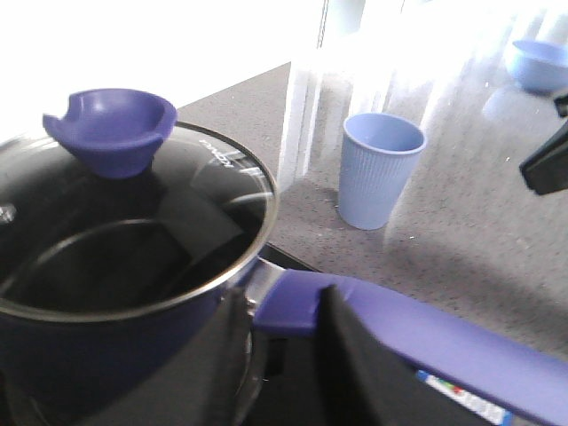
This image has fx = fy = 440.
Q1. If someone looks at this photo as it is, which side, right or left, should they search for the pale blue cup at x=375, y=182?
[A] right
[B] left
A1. [A] right

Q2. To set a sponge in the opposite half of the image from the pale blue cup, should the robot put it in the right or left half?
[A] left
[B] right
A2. [A] left

